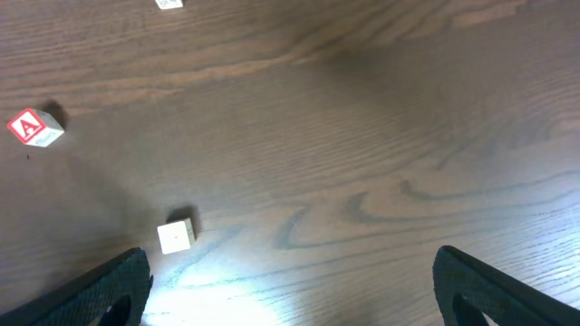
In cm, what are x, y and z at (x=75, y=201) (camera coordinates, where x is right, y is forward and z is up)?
(-25.0, 34.4, -4.7)

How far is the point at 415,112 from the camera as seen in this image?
383 mm

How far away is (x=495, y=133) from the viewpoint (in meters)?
0.39

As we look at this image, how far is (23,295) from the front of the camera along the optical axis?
33.4 centimetres

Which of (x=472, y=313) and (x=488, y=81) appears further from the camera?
(x=488, y=81)

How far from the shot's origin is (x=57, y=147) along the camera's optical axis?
1.136ft

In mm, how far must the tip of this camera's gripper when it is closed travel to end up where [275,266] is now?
279

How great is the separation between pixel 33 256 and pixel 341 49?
44.6 centimetres

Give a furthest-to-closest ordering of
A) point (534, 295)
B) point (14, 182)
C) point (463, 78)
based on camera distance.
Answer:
1. point (463, 78)
2. point (14, 182)
3. point (534, 295)

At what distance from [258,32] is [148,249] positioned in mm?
300

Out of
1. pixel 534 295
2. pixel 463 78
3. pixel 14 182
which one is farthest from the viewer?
pixel 463 78

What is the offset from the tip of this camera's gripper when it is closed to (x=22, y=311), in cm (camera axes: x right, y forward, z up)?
(-5.4, -3.5, 0.4)

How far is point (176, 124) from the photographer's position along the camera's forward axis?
35.9 cm

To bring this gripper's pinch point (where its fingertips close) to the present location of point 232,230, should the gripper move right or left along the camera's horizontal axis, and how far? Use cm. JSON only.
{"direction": "left", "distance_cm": 6.6}

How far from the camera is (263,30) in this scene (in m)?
0.37

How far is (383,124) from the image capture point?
37.9 centimetres

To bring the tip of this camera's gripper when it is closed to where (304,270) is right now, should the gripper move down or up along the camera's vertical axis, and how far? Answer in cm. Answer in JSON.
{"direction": "down", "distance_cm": 9.8}

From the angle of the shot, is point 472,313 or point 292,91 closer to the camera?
point 472,313

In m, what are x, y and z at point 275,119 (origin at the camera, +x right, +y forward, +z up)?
(-0.014, 0.368, 0.052)

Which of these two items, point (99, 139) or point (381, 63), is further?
point (381, 63)

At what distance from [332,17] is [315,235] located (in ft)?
0.92

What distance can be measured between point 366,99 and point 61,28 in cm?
38.7

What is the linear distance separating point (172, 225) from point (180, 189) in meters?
0.05

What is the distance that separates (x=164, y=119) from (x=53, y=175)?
0.14 metres

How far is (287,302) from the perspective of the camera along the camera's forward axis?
14.01 inches

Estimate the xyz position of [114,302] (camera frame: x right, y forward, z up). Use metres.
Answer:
(-0.047, 0.080, -0.039)

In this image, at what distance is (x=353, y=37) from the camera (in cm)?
38.3
